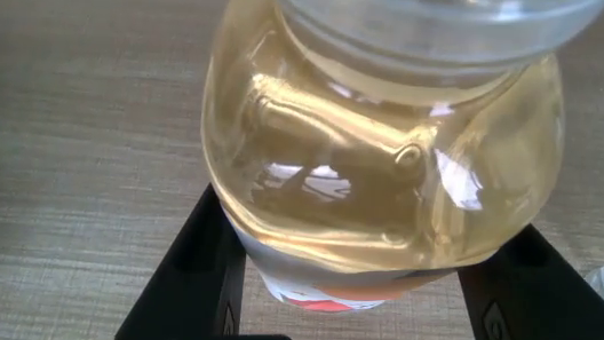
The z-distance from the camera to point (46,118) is 20.8 cm.
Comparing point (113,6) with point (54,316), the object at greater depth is point (113,6).
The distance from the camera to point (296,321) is 17.5 cm.
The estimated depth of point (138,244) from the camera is 17.6 cm.
